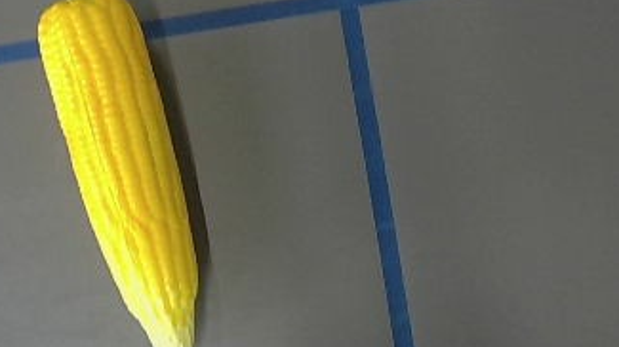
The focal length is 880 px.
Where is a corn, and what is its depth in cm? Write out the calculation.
Pixel: (92, 44)
Endpoints: (81, 193), (176, 167)
Size in the image = sqrt((176 - 81)**2 + (193 - 167)**2) = 98 px
Physical size ~ 4.7 cm
Depth = focal length * physical size / size in the image = 880 * 4.7 / 98 = 42.2 cm
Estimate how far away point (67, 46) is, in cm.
41.4
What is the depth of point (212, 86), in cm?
45.7
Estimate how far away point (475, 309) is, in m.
0.448
